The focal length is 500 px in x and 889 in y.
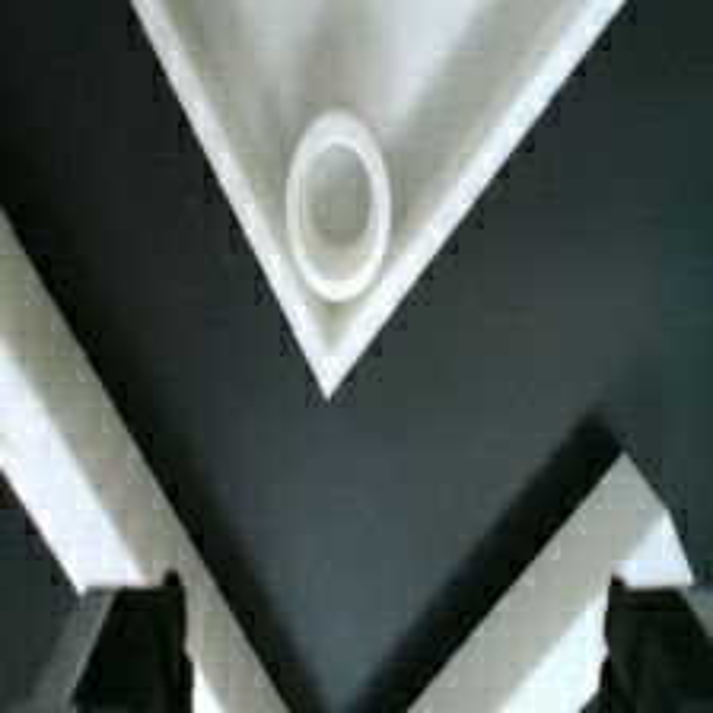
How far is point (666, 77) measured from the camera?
0.178 meters

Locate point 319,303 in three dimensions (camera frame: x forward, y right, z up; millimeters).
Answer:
(165, -14, 9)

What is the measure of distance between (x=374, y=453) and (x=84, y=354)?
0.109m

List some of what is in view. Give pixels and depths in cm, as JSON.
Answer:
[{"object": "round socket", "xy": [338, 192], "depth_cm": 17.7}]

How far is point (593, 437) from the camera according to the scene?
199mm

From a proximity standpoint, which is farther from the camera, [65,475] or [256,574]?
[256,574]

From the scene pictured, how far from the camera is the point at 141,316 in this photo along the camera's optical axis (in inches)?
7.25

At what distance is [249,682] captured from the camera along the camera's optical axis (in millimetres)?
192

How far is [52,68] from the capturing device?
16.9 centimetres

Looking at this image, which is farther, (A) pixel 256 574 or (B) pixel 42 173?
(A) pixel 256 574

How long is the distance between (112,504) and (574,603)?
0.531ft

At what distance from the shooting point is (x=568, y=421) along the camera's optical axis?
0.648ft

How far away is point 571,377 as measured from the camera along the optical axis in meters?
0.195

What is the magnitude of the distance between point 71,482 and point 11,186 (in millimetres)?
63

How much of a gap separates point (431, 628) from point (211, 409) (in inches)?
4.05

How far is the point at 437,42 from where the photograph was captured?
17.1 centimetres

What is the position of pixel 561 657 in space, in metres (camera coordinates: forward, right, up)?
(0.180, 0.071, -0.061)
